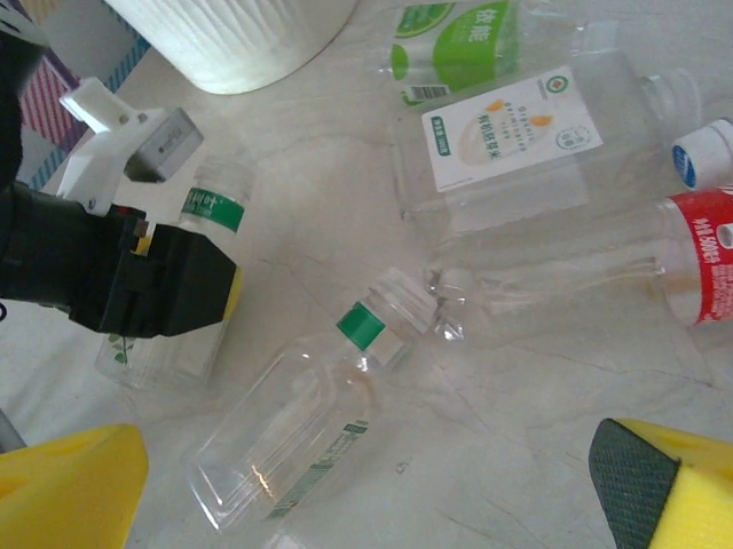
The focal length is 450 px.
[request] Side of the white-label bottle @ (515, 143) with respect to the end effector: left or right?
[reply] right
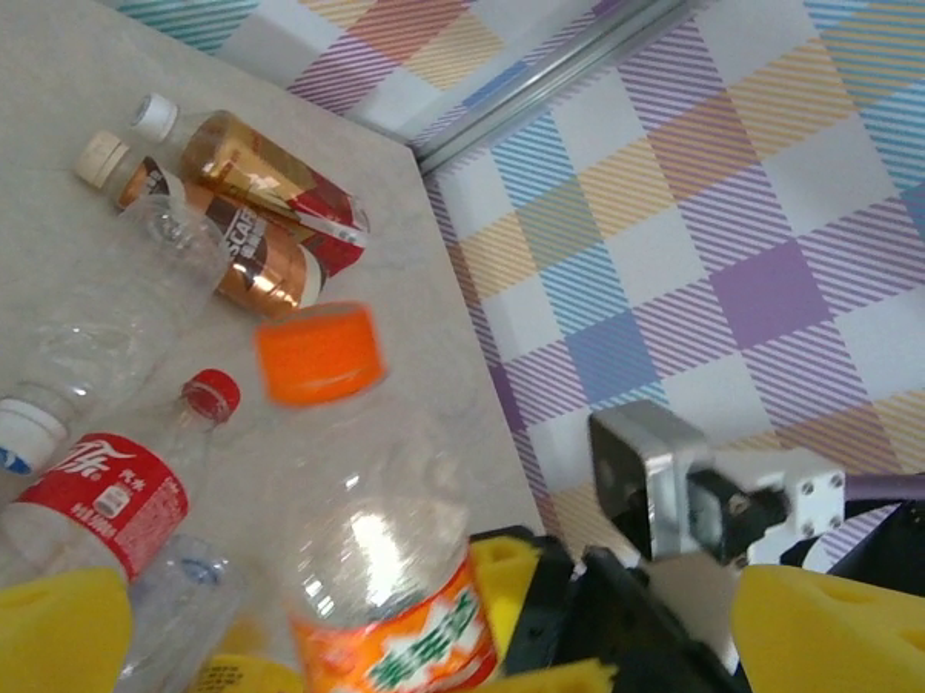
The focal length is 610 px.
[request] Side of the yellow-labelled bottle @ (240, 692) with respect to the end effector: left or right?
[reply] left
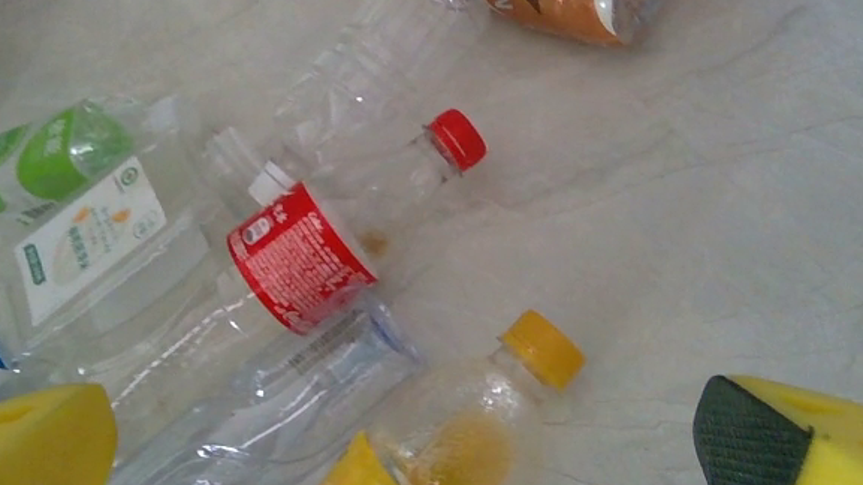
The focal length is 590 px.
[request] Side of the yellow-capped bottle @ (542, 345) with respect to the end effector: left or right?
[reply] right
